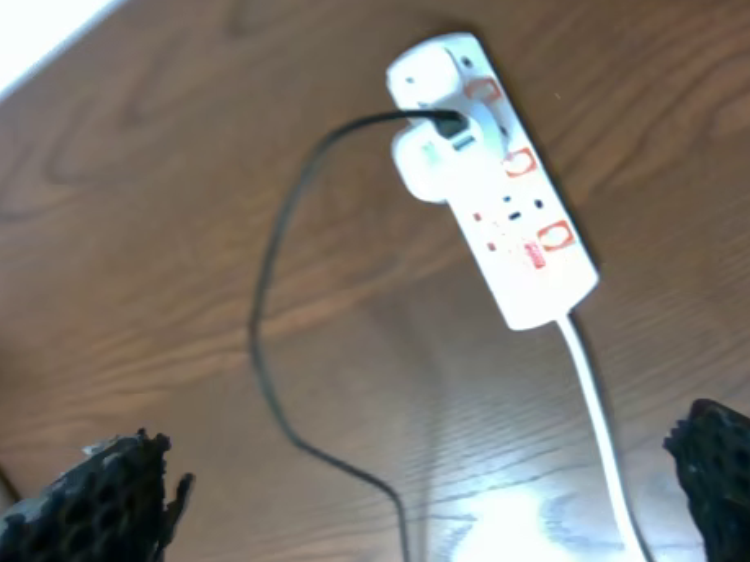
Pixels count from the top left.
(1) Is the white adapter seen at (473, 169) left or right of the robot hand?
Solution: Right
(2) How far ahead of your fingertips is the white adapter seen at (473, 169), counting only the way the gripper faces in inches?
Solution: 9.9 inches
